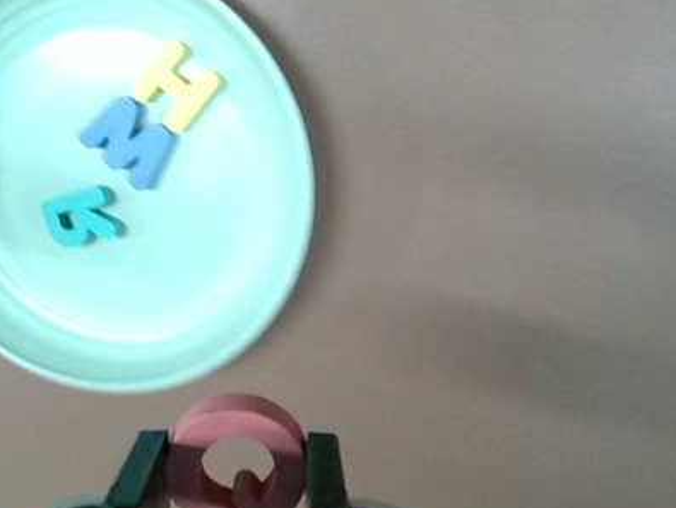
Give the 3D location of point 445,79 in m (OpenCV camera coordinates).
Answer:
(0.045, -0.075, 0.286)

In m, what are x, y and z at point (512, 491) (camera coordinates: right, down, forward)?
(0.086, 0.118, 0.339)

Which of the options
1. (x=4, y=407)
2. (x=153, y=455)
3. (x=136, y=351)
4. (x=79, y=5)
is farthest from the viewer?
(x=4, y=407)

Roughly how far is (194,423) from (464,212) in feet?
0.62

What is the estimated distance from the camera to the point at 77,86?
0.29 m

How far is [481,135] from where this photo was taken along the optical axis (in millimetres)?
292

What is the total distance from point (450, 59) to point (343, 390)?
0.16 metres

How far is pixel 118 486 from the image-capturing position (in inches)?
5.12

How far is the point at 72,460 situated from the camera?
1.174 ft

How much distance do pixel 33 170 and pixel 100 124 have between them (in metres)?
0.04

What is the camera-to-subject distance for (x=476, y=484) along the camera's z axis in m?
0.34

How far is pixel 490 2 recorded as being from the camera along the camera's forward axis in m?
0.28

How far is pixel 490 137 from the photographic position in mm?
291

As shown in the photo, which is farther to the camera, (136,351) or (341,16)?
(136,351)

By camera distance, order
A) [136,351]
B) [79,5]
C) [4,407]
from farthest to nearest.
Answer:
[4,407] → [136,351] → [79,5]

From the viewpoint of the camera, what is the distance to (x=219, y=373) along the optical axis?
1.097 feet

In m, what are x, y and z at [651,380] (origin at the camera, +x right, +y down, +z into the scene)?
(0.142, 0.058, 0.317)

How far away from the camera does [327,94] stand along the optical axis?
0.956 feet

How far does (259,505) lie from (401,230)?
0.17 metres

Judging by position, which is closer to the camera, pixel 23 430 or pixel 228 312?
pixel 228 312

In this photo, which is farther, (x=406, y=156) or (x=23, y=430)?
(x=23, y=430)

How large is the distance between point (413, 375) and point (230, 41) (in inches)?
6.94

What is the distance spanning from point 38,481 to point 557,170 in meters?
0.32
